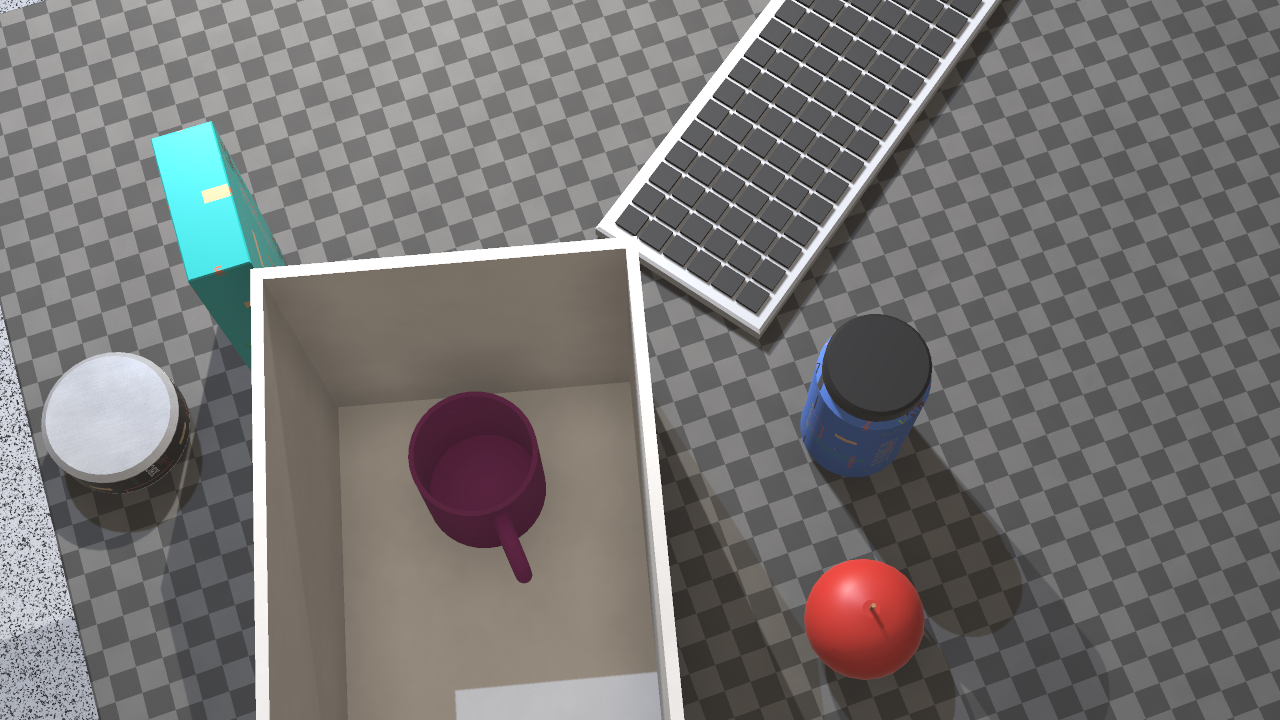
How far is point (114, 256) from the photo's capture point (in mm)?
1081

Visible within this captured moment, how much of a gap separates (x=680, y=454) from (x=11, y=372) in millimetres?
1200

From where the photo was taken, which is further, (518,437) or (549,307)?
(518,437)

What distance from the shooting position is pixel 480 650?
991mm

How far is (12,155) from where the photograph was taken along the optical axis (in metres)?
1.11

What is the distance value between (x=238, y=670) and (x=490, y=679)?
0.505ft

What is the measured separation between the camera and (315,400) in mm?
962

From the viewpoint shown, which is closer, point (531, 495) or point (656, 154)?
point (531, 495)

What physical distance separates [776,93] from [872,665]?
1.289ft

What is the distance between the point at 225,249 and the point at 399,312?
9.9 cm

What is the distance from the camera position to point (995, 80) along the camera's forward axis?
3.682ft

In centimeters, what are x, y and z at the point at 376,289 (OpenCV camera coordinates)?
(-14.0, -3.7, 86.5)

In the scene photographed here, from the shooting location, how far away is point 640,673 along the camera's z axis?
98.6 centimetres

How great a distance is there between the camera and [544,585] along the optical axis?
3.295ft

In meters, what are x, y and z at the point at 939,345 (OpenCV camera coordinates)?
(0.194, -0.009, 1.058)

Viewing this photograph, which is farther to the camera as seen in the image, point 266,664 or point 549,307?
point 549,307

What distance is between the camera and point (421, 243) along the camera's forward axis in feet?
3.56
